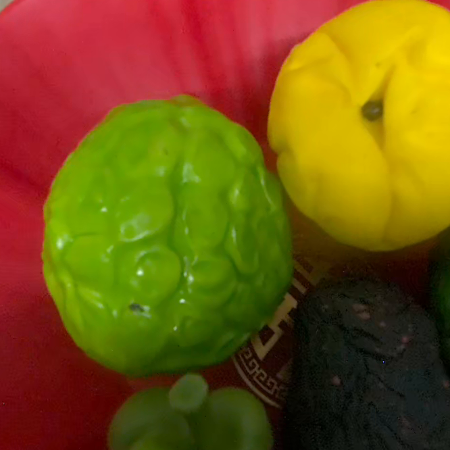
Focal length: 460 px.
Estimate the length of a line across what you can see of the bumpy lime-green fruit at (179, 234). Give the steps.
True size ≈ 6.5 cm
Opposite edges: (43, 252), (288, 220)
Size in the image = √((288 − 43)² + (252 − 220)²) = 247 px
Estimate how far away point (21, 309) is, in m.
0.148
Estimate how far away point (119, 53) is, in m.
0.160
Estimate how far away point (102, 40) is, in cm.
15.6
